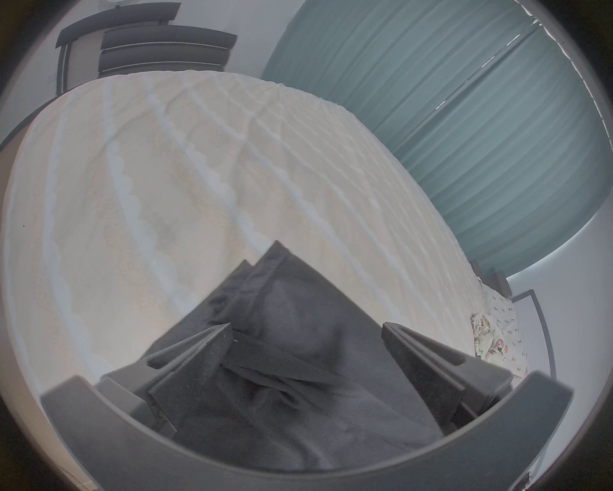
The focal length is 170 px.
Prompt: The spot at pixel (220,299) is how far from the camera?
Options: 102mm | 47mm
Response: 102mm

Prompt: Please compare the spot at pixel (327,133) and the spot at pixel (288,213) and say which is nearer to the camera.
Options: the spot at pixel (288,213) | the spot at pixel (327,133)
Response: the spot at pixel (288,213)

Prompt: How far away from the viewer does the spot at pixel (430,314) sit?
Options: 918mm | 130mm | 249mm | 478mm
Response: 249mm

Prompt: What depth does the camera see the spot at pixel (252,108) at?
Options: 263mm | 376mm | 537mm
Response: 263mm

Prompt: how far away is the spot at pixel (403,294) from the spot at pixel (430,314)
Options: 215mm | 103mm
Response: 103mm

